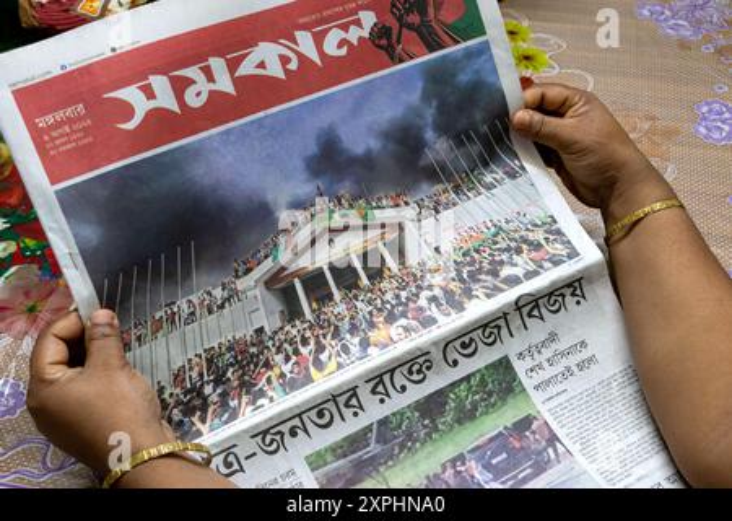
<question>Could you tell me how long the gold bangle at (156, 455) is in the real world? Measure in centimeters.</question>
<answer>6.2 cm, roughly.</answer>
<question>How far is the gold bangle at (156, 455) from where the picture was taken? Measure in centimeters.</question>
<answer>It's 66.5 cm away.</answer>
